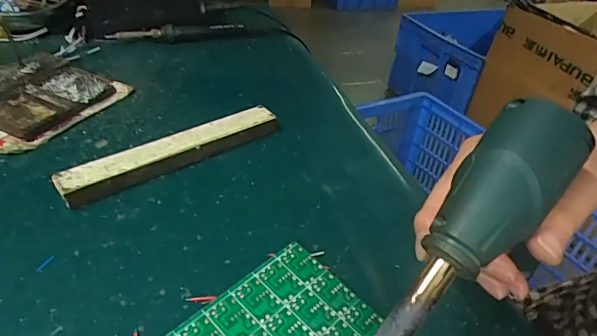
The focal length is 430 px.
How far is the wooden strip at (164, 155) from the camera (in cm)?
38.4
